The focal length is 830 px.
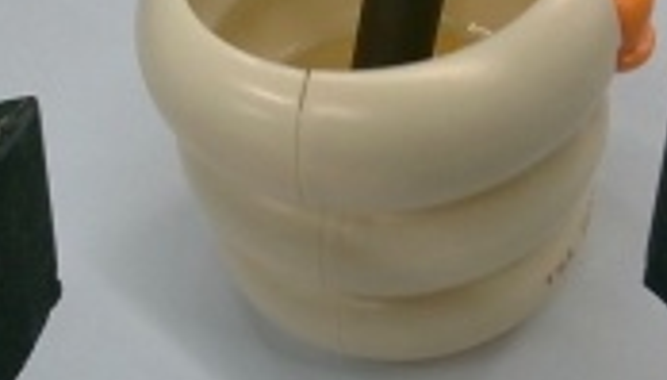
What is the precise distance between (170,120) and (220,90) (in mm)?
19

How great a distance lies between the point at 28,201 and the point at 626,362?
165mm

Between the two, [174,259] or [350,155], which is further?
[174,259]

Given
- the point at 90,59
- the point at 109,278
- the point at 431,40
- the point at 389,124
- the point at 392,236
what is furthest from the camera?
the point at 90,59

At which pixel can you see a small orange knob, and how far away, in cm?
(630,13), 16.0 cm

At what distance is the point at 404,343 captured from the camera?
0.670 ft

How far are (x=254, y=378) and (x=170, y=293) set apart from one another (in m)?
0.037

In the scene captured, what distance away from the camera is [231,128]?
15.4 cm

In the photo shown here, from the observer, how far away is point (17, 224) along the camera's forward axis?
0.303 feet

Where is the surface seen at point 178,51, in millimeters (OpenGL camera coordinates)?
(-30, 26, -157)

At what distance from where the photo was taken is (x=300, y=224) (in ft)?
0.565

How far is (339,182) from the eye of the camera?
0.506ft

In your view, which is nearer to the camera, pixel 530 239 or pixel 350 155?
pixel 350 155

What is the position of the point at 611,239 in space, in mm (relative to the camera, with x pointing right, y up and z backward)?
(76, -14, -234)

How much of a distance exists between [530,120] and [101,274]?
0.144 metres

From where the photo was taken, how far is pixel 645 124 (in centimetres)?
25.7

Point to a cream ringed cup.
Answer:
[385,166]

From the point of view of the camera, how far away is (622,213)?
0.239 meters

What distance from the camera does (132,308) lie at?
23.6cm
